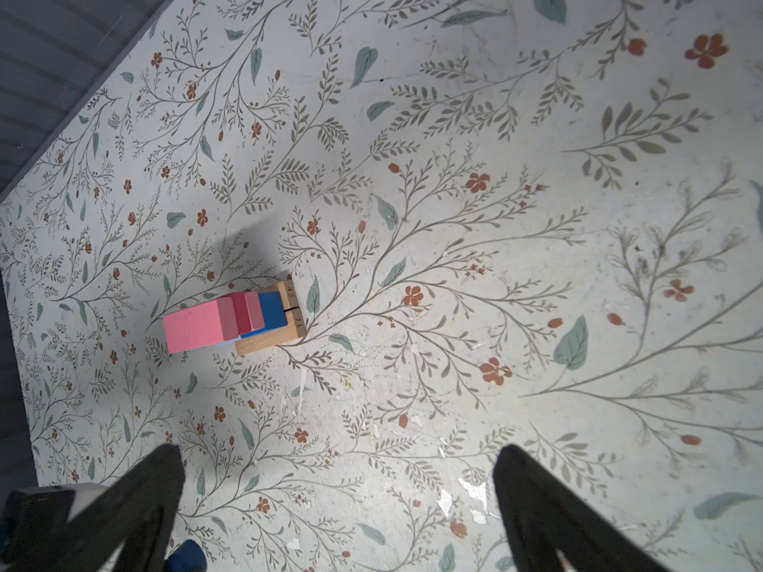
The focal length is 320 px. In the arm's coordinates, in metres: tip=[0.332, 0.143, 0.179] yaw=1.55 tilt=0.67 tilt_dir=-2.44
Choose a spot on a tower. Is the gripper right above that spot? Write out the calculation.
Tower: at (234, 317)
Spot straight below the gripper: (438, 354)
Error right in the image ~ -0.132 m
Error up in the image ~ 0.027 m
Image right, in the arm's axes = (cos(yaw), sin(yaw)) = (cos(1.55), sin(1.55)) = (0.021, 1.000)
Image up, in the arm's axes = (-sin(yaw), cos(yaw)) = (-1.000, 0.021)
Move = error right * image right + error up * image up = -0.132 * (0.021, 1.000) + 0.027 * (-1.000, 0.021) = (-0.030, -0.131) m
Goal = tip + move = (0.332, 0.143) + (-0.030, -0.131) = (0.302, 0.012) m
Length of the move = sqrt((-0.030)**2 + (-0.131)**2) = 0.134 m
Lined up (within 0.02 m)? 0.134 >= 0.02, so no
